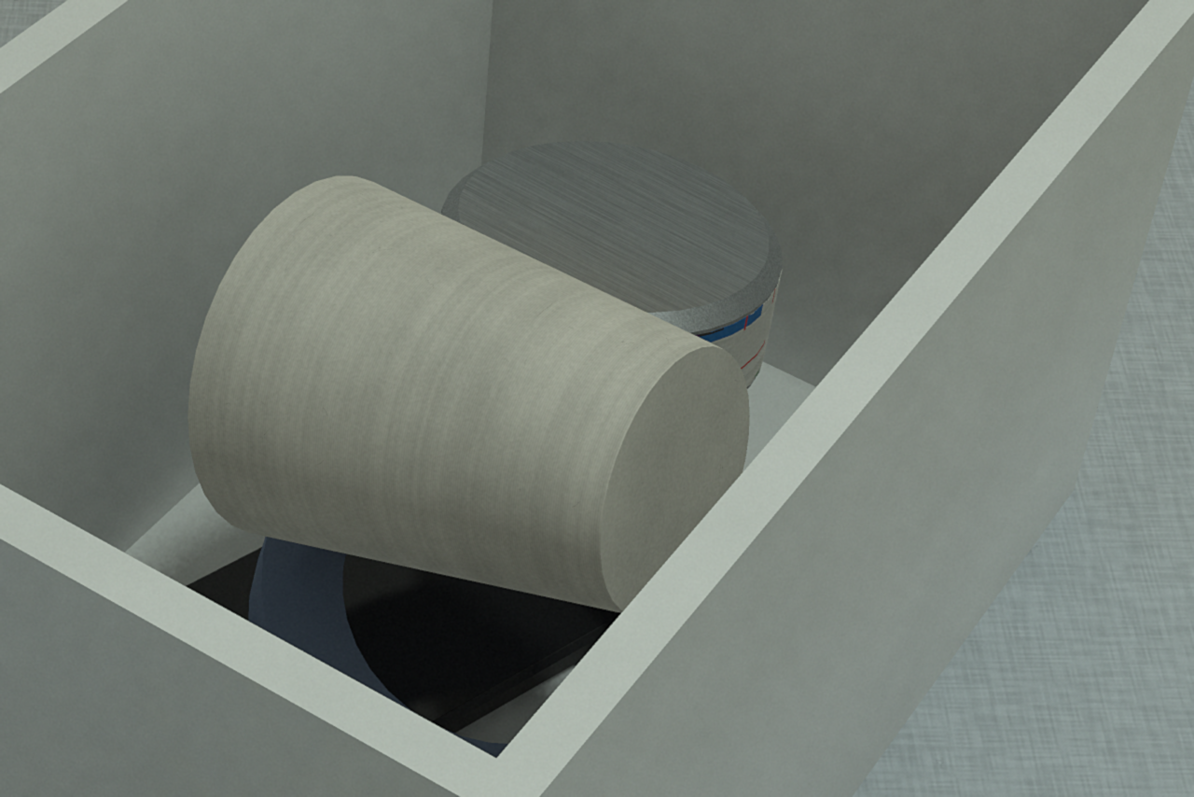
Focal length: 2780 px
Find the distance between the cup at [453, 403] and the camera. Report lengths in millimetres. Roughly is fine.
572
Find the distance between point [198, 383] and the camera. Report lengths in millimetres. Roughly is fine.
595
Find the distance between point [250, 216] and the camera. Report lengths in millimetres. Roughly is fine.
693
